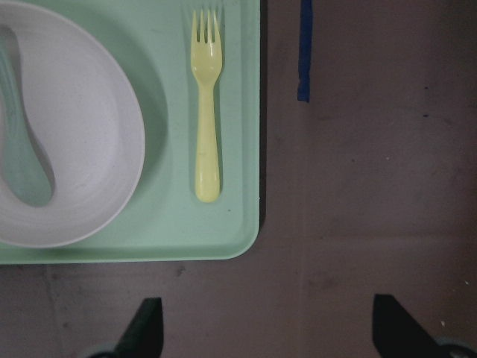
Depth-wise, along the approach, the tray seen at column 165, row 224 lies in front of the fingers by 0.16 m.
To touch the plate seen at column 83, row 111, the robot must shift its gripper 0.14 m left, 0.10 m up and 0.14 m forward.
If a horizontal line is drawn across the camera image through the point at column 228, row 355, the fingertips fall above it.
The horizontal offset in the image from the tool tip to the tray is 0.08 m left.
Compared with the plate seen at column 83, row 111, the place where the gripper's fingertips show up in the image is lower.
